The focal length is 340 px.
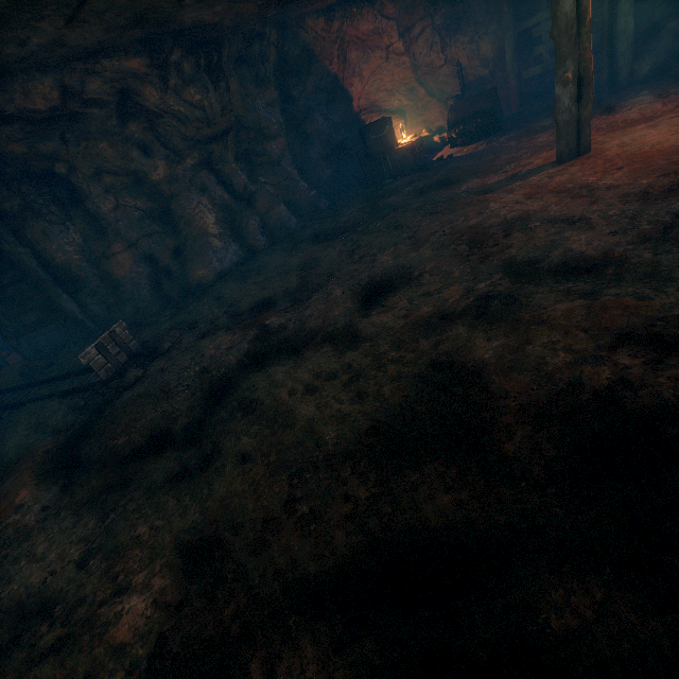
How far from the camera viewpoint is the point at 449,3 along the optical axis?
12.2 metres

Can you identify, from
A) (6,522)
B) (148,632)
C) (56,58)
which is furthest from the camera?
(56,58)

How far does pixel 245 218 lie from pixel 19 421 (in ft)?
23.6

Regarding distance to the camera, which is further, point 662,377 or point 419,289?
point 419,289

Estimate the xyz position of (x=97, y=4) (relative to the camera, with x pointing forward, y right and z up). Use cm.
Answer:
(474, -339, 468)

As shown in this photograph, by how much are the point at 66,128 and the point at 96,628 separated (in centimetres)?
941

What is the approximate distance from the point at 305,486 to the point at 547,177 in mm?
6898

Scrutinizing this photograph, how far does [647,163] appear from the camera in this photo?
5.23 metres

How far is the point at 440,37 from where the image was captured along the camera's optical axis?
41.3ft

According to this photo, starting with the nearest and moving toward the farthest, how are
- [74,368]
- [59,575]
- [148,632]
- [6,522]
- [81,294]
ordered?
[148,632]
[59,575]
[6,522]
[74,368]
[81,294]

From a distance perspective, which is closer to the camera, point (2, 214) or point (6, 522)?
point (6, 522)

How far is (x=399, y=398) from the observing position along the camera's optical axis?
3234mm

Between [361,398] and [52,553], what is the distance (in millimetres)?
3395

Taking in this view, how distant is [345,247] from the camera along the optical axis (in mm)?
7207

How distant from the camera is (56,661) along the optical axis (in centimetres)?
235

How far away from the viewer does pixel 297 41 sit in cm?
1080

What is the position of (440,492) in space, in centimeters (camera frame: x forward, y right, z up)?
(241, 72, -109)

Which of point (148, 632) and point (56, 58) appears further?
point (56, 58)

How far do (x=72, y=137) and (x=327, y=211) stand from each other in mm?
6765

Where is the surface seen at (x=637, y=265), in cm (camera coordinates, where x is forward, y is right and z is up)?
(345, 303, 75)

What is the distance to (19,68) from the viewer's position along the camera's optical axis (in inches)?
235

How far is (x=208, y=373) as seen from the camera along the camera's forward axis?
16.3ft

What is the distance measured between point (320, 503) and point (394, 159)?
11.7 meters
